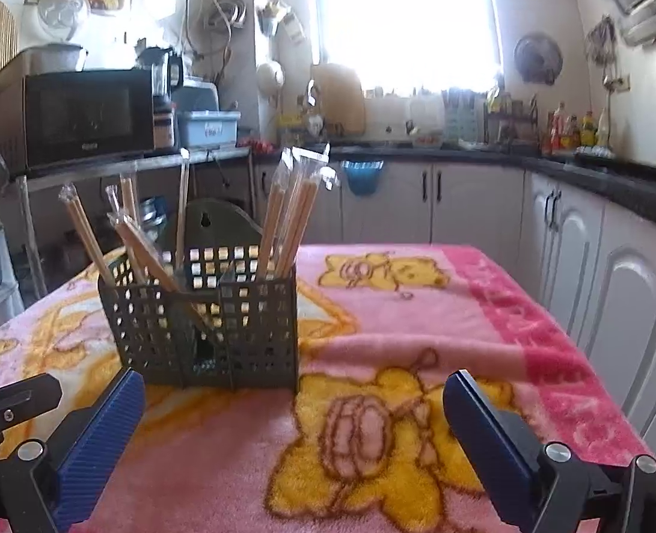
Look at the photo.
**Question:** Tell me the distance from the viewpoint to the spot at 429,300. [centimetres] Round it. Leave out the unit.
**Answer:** 49

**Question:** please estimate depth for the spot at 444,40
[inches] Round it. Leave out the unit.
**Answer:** 72

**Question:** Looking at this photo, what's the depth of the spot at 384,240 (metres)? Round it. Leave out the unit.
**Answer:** 1.66

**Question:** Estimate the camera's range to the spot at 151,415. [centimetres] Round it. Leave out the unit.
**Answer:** 27

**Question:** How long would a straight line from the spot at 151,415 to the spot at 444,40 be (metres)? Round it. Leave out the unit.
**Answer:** 2.30

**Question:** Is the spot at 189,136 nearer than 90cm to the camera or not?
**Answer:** No

